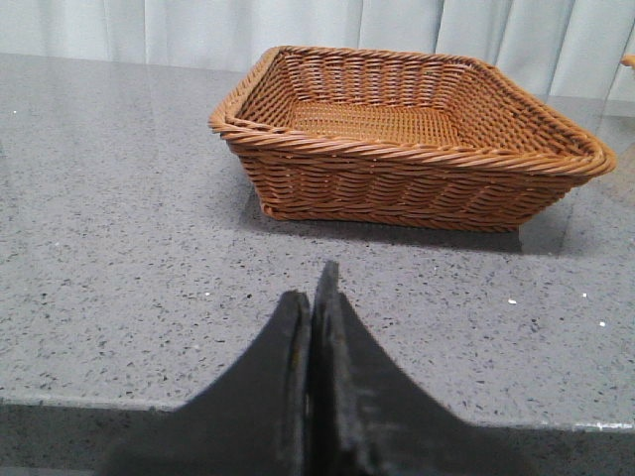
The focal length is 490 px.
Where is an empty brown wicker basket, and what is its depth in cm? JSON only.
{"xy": [406, 150], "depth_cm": 26.3}
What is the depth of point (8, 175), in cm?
35.5
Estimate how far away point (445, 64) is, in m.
0.56
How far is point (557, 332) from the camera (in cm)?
23.9
